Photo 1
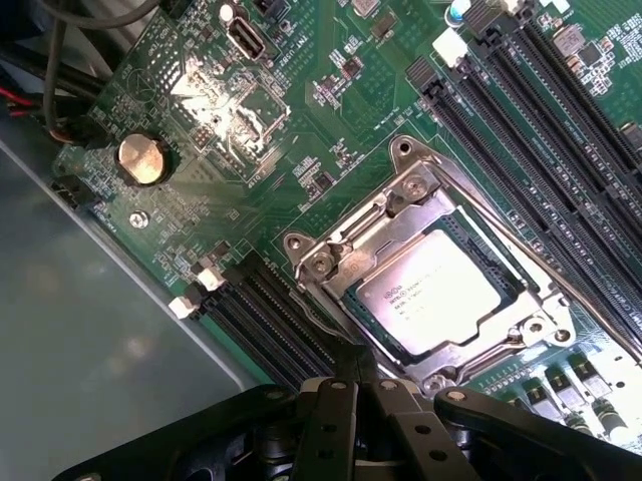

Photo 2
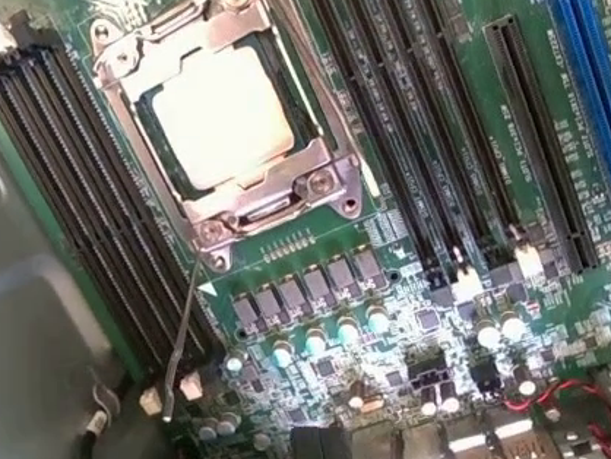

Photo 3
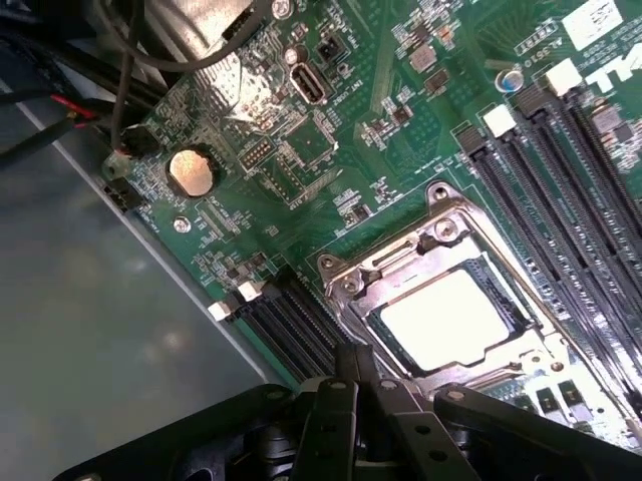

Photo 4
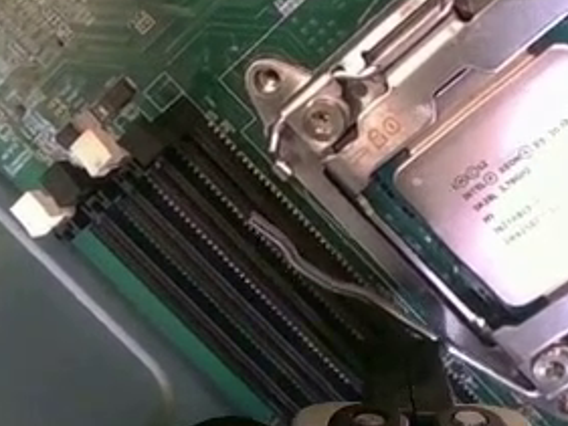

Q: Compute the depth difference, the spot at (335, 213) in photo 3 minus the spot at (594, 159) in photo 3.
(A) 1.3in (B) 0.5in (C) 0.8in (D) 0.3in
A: A
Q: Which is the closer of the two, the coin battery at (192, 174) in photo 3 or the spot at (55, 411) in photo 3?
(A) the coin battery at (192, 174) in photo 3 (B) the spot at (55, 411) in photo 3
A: B
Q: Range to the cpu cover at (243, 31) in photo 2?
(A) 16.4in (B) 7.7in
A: B
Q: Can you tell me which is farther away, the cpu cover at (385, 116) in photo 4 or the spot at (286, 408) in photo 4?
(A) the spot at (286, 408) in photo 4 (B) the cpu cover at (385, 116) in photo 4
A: A
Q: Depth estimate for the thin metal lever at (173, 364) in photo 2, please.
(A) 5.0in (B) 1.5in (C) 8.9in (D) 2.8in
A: C
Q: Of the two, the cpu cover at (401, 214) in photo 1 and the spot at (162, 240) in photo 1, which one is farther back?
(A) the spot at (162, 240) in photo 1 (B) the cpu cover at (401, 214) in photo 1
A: A
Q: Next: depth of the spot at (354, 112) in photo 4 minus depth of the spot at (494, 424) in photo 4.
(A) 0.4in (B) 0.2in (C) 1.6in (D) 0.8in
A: C
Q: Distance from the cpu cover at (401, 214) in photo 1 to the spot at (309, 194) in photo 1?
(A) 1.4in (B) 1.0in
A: A
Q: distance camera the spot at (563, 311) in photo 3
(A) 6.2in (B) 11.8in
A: A
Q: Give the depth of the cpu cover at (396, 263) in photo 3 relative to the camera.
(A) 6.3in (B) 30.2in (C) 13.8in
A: A
